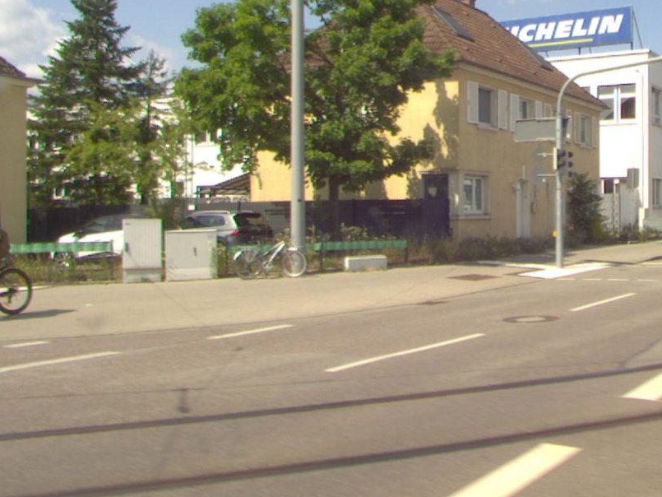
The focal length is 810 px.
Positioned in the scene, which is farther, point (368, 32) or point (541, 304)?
point (368, 32)

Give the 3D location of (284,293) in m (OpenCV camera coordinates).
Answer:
(-0.88, 0.85, 16.92)

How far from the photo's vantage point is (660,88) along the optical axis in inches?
1761

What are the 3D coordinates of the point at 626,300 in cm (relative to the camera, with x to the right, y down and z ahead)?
(525, 92, 1382)

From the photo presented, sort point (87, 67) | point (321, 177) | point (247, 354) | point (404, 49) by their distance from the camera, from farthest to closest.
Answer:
1. point (87, 67)
2. point (321, 177)
3. point (404, 49)
4. point (247, 354)

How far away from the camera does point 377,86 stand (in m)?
20.2

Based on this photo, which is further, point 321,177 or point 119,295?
point 321,177

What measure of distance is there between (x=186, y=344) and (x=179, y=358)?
1.34 m

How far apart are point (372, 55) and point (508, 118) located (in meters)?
9.22

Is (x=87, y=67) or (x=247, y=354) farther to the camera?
(x=87, y=67)

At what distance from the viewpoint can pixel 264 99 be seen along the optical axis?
2511cm

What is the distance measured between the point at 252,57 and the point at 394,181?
737 centimetres

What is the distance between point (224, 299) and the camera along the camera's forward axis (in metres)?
16.0

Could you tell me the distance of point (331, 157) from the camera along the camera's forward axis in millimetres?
21834

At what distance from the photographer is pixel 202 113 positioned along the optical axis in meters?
20.6

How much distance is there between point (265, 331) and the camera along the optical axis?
1185 centimetres

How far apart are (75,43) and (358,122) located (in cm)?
3169

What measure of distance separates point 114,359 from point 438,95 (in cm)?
1822

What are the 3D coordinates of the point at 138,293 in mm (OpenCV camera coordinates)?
(-3719, 829, 17380)

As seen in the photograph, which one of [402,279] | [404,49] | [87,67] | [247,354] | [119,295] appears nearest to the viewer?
[247,354]

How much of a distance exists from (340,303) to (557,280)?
677cm

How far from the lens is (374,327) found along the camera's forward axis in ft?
38.3

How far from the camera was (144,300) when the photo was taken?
1626 centimetres
